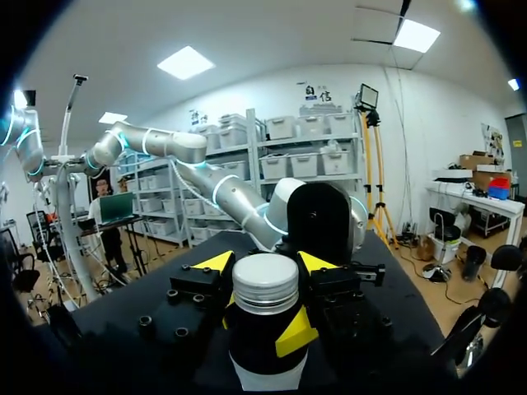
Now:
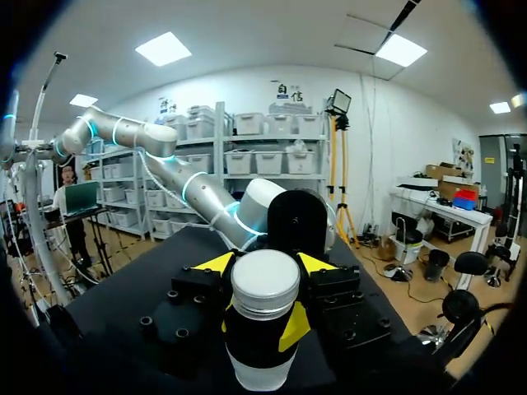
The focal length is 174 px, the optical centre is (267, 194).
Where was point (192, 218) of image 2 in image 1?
[230, 225]
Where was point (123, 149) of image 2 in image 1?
[155, 160]
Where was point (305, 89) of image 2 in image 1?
[332, 88]
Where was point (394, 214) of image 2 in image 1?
[431, 210]
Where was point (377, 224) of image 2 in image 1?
[416, 222]
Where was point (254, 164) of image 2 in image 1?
[289, 168]
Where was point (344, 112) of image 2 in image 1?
[373, 107]
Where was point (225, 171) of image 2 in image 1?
[261, 177]
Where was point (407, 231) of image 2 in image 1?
[445, 228]
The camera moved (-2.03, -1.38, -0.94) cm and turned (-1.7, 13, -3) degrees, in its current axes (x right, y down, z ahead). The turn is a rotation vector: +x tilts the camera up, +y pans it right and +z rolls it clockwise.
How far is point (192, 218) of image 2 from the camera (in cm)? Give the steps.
In image 1: (230, 225)
Lens distortion: too large to triangulate
Estimated depth ≈ 205.3 cm
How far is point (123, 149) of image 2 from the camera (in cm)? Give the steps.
In image 1: (155, 160)
Lens distortion: too large to triangulate
Estimated depth ≈ 197.1 cm
